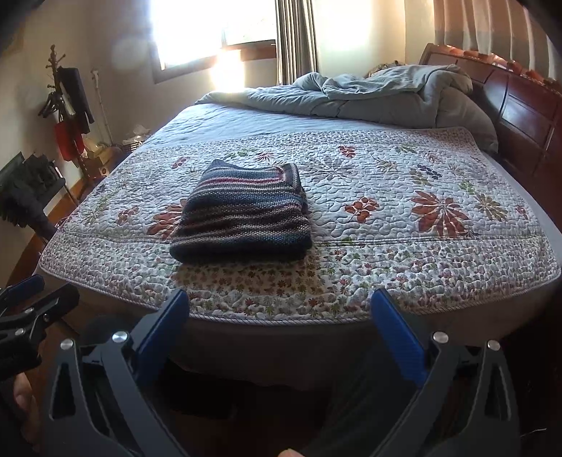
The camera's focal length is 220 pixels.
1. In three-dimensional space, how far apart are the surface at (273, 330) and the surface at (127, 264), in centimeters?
33.6
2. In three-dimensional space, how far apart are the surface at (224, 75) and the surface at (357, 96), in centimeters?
161.8
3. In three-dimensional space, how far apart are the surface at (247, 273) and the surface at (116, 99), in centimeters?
288.9
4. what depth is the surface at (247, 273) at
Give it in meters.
0.361
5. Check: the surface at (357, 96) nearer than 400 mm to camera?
No.
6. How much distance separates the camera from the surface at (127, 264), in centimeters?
38.6
